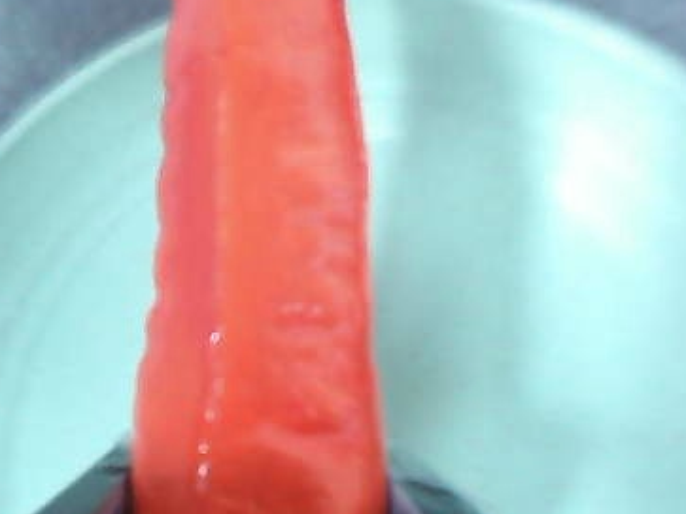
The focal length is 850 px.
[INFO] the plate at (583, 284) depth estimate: 187 mm.
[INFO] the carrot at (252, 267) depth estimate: 103 mm.
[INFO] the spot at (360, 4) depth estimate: 206 mm.
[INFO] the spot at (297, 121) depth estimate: 112 mm.
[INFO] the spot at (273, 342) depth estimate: 101 mm.
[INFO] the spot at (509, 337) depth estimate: 185 mm.
